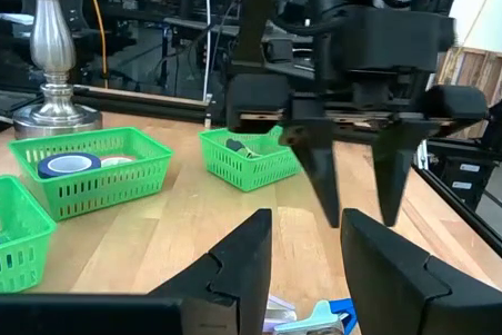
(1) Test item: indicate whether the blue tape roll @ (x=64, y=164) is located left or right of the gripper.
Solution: left
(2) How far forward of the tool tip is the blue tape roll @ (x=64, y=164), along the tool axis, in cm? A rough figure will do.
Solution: approx. 28cm
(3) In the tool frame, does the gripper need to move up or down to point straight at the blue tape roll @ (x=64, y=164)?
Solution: down
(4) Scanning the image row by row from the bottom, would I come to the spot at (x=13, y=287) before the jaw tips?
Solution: yes
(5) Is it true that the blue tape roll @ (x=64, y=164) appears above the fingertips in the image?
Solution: yes
